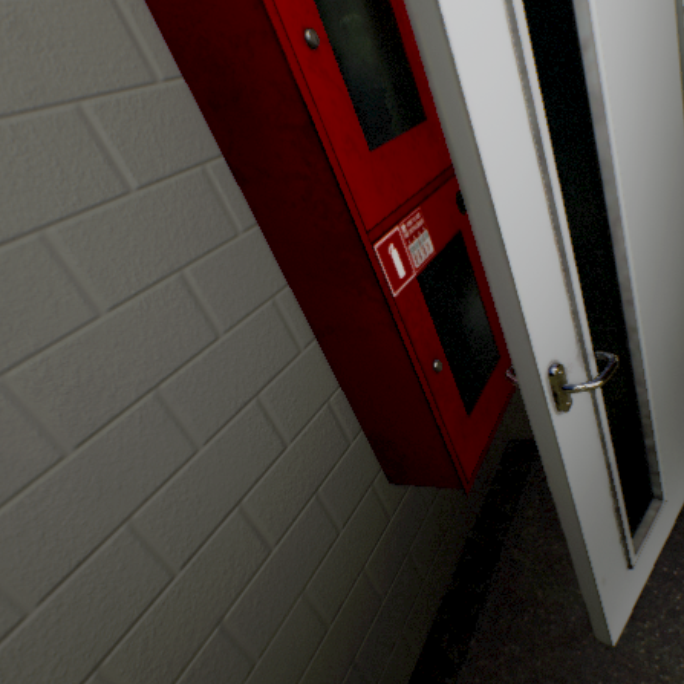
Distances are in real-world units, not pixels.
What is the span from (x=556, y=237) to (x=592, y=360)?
0.32 metres

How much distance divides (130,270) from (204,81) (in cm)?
46

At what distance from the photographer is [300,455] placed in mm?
1306

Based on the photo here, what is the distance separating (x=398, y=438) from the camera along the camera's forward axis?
146 cm

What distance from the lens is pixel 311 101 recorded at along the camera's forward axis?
3.47 feet

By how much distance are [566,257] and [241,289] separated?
0.75 meters

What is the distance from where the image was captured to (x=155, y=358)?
1.03 m

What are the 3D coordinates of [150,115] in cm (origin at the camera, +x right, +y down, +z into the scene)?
(-39, -46, 111)

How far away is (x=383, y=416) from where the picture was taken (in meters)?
1.44

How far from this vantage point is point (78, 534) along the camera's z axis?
2.87 ft

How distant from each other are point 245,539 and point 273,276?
2.16 ft

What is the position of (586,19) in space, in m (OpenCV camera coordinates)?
(0.51, -0.65, 1.04)

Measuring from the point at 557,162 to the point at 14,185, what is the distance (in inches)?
40.2

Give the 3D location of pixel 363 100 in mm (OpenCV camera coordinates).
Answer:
(56, -554, 1211)

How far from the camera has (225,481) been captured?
44.0 inches

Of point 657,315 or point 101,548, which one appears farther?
point 657,315

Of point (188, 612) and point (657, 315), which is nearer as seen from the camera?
point (188, 612)

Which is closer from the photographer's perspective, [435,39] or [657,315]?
[435,39]

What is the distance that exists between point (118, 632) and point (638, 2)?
1.77 meters

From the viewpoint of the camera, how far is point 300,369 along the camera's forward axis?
4.42ft

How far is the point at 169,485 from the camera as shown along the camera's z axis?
3.33 ft

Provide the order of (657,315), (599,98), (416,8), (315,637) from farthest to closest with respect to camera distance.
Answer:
(657,315) → (315,637) → (599,98) → (416,8)

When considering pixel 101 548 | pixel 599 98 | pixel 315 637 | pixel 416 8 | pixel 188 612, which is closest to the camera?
pixel 416 8
